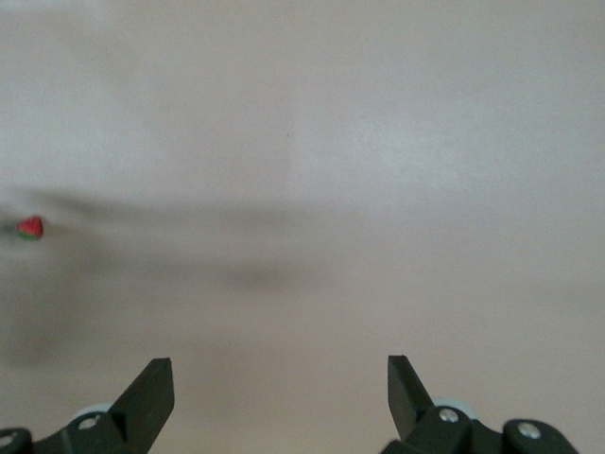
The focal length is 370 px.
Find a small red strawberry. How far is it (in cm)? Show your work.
Position in the image: (30, 229)
Endpoints: (17, 227), (42, 227)
Size in pixels = 42 − 17 = 25 px
Real size ≈ 3.8 cm
Distance = focal length × real size ÷ size in pixels = 370 × 3.8 ÷ 25 = 56.2 cm
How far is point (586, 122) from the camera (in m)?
0.473
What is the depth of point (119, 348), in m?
0.575
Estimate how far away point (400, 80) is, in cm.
48.6
